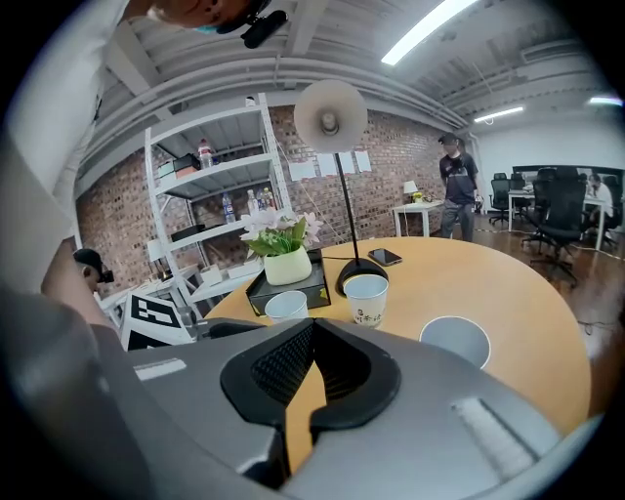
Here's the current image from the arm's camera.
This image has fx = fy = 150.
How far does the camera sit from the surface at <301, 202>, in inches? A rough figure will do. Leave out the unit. 64
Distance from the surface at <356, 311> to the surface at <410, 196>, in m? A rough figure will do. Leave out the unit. 2.60
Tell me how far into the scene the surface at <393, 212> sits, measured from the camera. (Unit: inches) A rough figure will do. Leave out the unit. 81
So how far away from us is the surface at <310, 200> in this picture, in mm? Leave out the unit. 1660
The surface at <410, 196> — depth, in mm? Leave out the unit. 2122
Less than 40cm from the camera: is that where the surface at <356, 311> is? Yes
